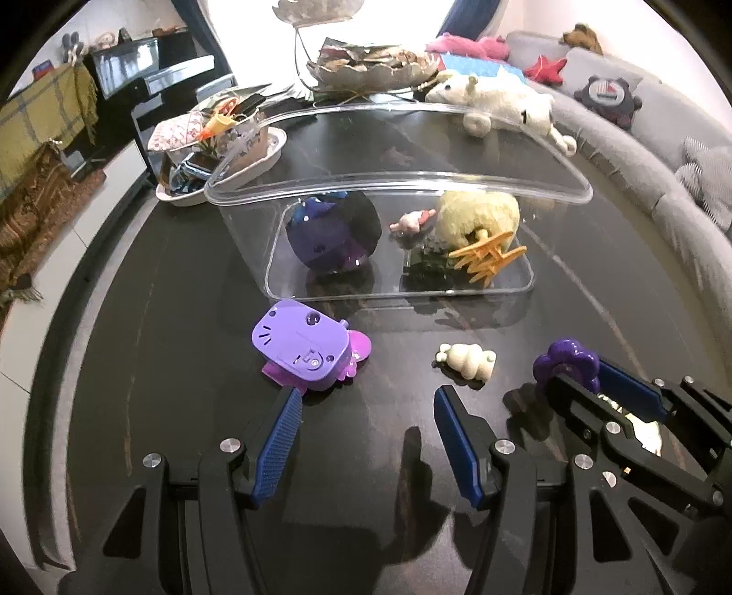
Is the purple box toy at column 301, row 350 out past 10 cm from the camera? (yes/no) Yes.
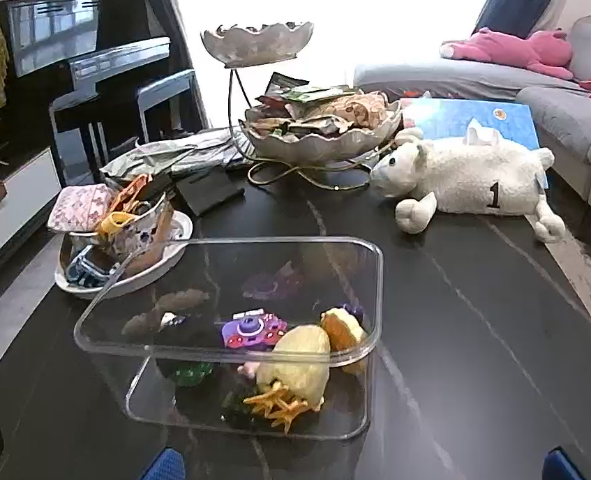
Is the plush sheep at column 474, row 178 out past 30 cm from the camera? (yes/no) Yes.
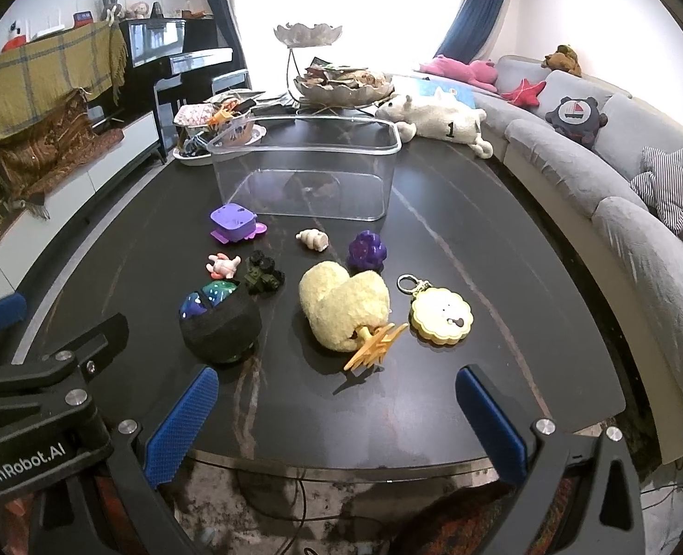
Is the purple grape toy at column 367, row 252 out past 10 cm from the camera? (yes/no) Yes.
